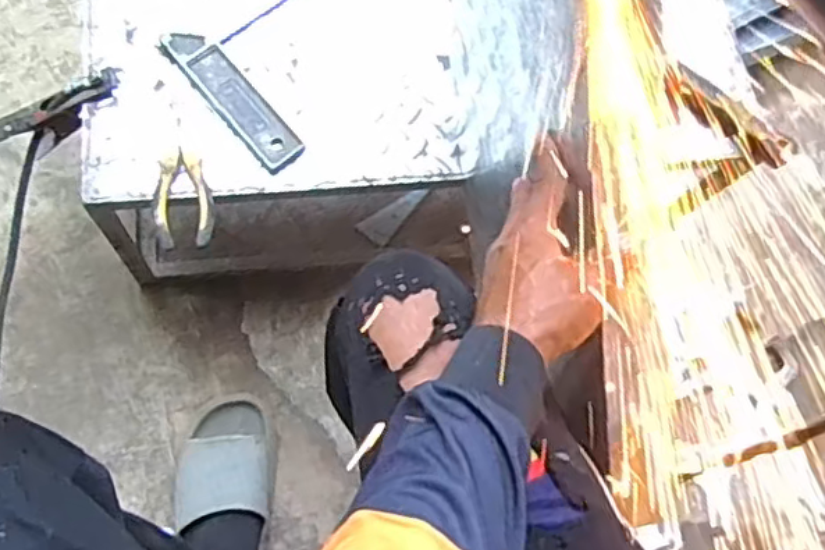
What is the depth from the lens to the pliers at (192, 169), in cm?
72.3
